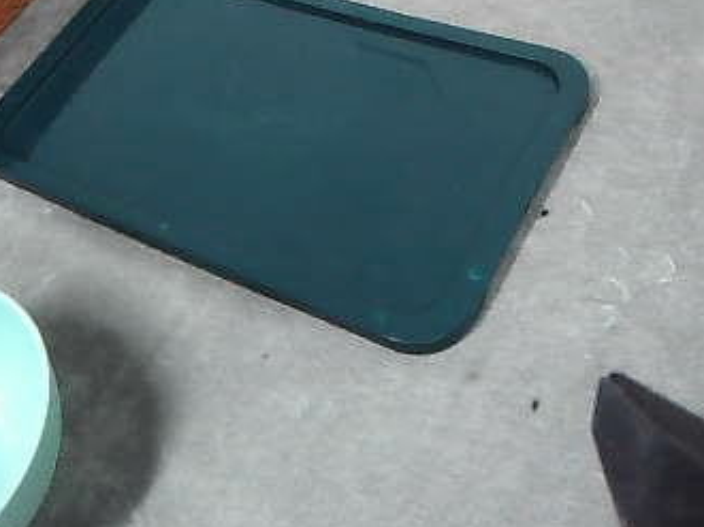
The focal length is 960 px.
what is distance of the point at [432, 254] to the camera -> Approx. 399 millimetres
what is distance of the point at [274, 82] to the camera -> Approx. 464 millimetres
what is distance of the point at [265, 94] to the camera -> Approx. 461 millimetres
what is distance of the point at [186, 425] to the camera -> Approx. 377 millimetres
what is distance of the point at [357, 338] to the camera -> Approx. 388 millimetres
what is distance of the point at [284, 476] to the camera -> Approx. 362 millimetres
